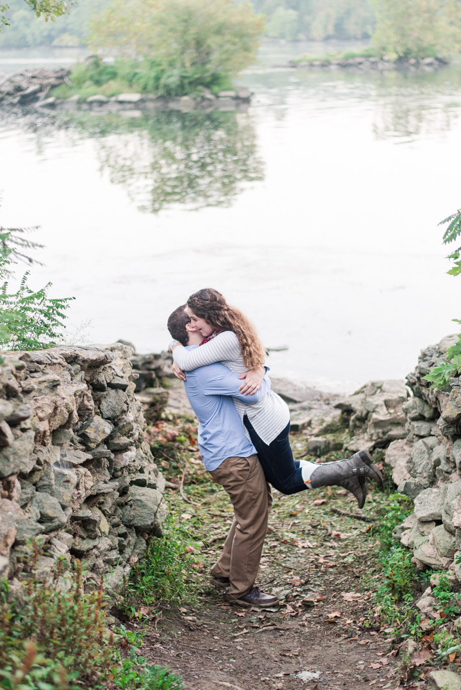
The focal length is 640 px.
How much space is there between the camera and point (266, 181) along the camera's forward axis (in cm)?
2283

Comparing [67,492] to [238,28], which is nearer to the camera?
[67,492]

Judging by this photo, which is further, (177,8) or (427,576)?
(177,8)

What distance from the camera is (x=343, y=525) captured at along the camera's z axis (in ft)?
18.3

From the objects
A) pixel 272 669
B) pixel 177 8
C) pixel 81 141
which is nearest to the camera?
pixel 272 669

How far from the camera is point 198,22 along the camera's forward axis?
41646mm

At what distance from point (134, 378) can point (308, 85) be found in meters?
49.4

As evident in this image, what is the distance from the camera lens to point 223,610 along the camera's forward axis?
428 centimetres

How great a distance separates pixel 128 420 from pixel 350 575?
6.58ft

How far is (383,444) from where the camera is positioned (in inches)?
246

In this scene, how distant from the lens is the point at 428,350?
5617 millimetres

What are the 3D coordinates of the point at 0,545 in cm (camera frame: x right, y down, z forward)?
(-96, 84, 265)

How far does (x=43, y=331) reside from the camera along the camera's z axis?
4195 millimetres

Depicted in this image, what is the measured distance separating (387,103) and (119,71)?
20.0m

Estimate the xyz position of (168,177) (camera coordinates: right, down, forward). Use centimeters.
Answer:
(-229, -616, 2372)

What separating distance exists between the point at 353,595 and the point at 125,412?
6.62ft

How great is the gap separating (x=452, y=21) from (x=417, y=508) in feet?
246

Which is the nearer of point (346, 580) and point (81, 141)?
point (346, 580)

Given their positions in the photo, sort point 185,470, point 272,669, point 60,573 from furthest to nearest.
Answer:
point 185,470 > point 272,669 > point 60,573

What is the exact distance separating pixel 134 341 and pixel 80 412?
701 centimetres

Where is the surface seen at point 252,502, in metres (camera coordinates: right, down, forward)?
(0.14, 1.03, 4.16)

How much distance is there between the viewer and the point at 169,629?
3788 mm

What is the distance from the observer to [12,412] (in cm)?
279
